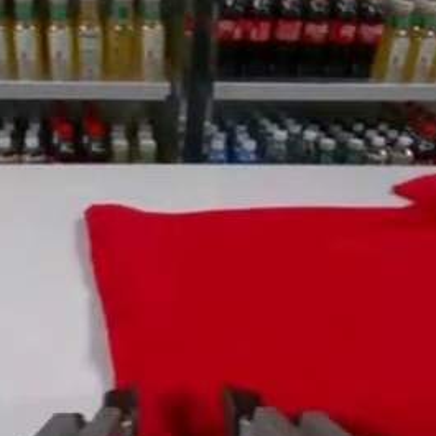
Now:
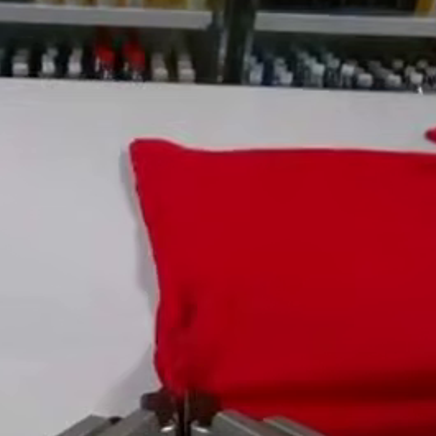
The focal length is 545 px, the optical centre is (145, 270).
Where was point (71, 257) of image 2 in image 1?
out of view
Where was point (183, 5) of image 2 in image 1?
[140, 77]
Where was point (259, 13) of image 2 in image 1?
[217, 84]
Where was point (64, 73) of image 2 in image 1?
[21, 147]
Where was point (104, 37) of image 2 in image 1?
[62, 110]
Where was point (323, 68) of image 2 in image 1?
[285, 134]
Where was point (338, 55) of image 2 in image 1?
[299, 120]
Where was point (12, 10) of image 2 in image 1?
out of view
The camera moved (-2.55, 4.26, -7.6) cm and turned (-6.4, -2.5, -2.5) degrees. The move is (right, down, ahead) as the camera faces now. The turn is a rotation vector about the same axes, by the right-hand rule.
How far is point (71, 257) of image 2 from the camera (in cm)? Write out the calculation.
Match in image 1: out of view, so can't triangulate
Depth ≈ 36.7 cm
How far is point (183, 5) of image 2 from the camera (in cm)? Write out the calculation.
Match in image 1: (140, 77)
Lens distortion: small
Corrected for the turn = (140, 77) rotated by (6.4, 2.5, 2.5) degrees = (174, 6)
Disparity in x = 174 - 183 = -9 px, too small to triangulate
Depth ≈ 132.0 cm
